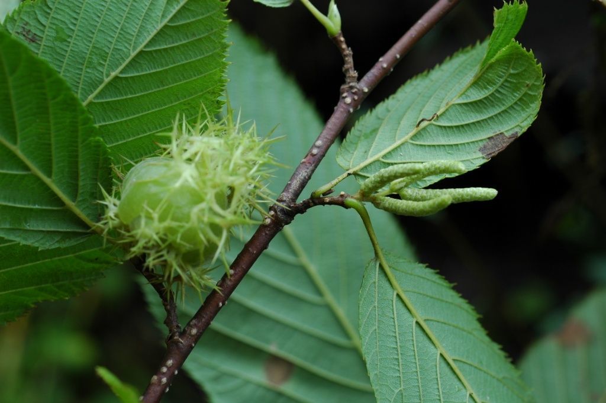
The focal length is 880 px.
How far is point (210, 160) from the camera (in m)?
0.188
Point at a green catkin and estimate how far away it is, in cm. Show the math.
Position in the image: (409, 174)
Opposite edges: (360, 186), (464, 165)
Span in the image = √((464 - 360)² + (186 - 165)²) = 106 px
Actual span ≈ 2.4 cm
Distance from the camera = focal length × actual span / span in the image = 880 × 2.4 / 106 = 19.9 cm
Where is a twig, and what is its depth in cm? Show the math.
Position in the image: (164, 298)
Opposite edges: (139, 257), (178, 338)
Span in the image = √((178 - 139)² + (338 - 257)²) = 90 px
Actual span ≈ 2.0 cm
Distance from the camera = focal length × actual span / span in the image = 880 × 2.0 / 90 = 19.6 cm
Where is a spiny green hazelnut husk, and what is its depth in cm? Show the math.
Position in the image: (192, 199)
Opposite edges: (134, 255), (254, 128)
Span in the image = √((254 - 134)² + (255 - 128)²) = 175 px
Actual span ≈ 3.7 cm
Distance from the camera = focal length × actual span / span in the image = 880 × 3.7 / 175 = 18.6 cm
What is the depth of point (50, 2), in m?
0.202
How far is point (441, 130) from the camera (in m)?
0.227
